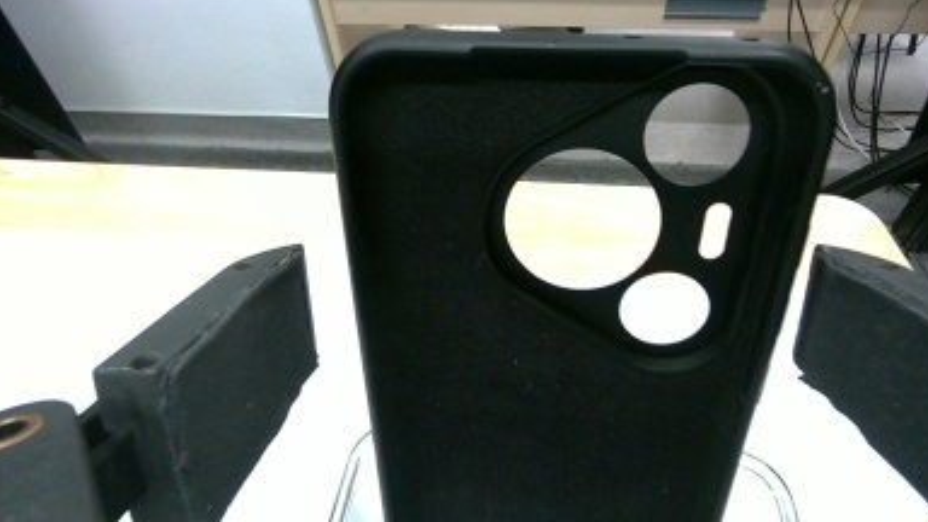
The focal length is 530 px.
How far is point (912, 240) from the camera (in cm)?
111.6
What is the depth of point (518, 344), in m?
0.106
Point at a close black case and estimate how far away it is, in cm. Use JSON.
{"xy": [547, 419], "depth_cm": 11.4}
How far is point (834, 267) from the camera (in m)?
0.083
